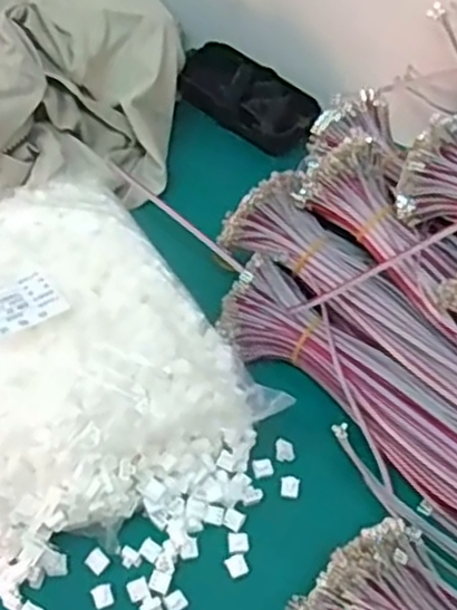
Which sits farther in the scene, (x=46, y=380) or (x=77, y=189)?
(x=77, y=189)

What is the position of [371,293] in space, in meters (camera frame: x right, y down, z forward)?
(0.076, -0.006, 0.429)

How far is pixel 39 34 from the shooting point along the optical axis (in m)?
0.489

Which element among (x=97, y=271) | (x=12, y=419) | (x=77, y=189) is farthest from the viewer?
(x=77, y=189)

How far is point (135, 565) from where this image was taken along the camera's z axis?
1.252 feet

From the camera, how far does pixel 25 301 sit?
40.1 cm

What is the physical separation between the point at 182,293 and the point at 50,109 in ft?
0.518

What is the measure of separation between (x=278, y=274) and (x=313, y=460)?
10.3 cm

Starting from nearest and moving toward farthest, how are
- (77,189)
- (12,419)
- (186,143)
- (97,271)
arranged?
(12,419)
(97,271)
(77,189)
(186,143)

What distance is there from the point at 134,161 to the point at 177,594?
11.62 inches

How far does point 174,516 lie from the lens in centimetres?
39.3

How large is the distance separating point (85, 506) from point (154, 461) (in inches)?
1.62

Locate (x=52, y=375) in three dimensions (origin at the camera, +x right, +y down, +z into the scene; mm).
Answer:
(-87, 35, 388)

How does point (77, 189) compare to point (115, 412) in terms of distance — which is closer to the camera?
point (115, 412)

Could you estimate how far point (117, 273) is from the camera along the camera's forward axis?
0.429 metres

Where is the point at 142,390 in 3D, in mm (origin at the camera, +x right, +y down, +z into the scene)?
(-44, 43, 397)

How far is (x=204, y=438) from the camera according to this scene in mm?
409

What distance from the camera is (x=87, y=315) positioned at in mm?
411

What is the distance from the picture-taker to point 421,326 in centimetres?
42.3

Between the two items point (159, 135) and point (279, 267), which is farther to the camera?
point (159, 135)

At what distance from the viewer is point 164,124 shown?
54.1cm

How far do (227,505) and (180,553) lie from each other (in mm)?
34
